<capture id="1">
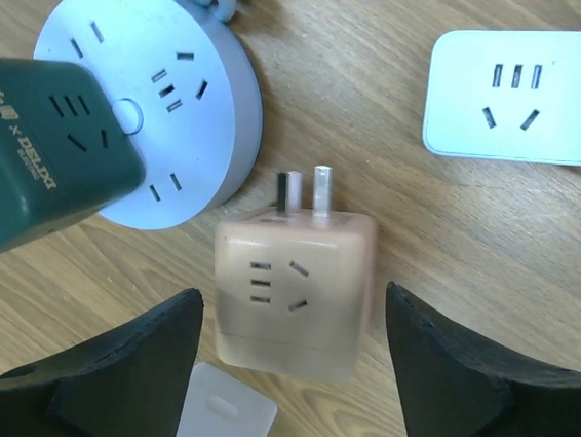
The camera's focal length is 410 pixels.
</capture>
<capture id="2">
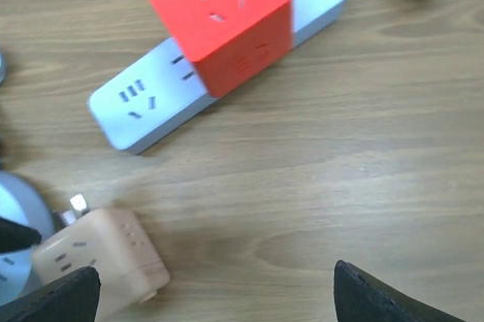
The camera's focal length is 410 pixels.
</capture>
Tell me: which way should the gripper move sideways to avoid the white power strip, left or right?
right
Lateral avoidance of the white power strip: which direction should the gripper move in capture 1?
left
